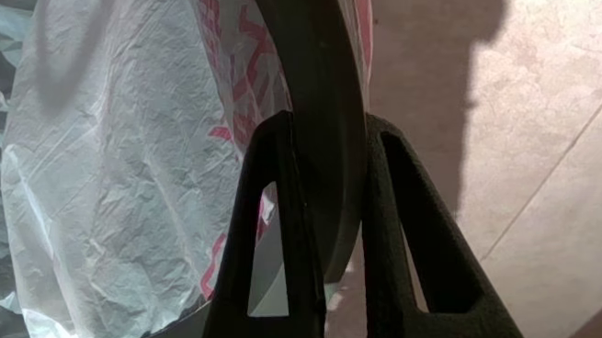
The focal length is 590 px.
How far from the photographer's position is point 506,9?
40.0 centimetres

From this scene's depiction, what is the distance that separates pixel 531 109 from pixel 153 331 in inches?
14.77

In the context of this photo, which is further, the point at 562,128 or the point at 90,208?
the point at 562,128

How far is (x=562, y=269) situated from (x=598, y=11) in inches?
12.23

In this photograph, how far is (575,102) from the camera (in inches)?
18.04

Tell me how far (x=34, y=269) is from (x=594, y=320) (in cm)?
67.2

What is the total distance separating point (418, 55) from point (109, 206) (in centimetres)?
29.7

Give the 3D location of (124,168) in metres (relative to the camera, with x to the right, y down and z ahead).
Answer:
(-0.057, 0.000, 0.187)

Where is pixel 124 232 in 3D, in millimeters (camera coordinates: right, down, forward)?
(-55, 20, 182)

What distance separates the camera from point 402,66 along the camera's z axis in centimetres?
43.4

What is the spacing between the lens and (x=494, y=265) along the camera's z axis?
0.618m

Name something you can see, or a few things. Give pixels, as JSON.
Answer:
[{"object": "grey hoop", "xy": [305, 5]}]

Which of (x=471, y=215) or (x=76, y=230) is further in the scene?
(x=471, y=215)

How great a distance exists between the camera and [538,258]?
608mm

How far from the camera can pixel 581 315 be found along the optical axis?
2.252 feet

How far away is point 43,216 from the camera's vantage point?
18.9 cm

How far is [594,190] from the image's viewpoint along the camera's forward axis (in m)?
0.533

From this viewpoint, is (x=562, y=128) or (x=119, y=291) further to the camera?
(x=562, y=128)
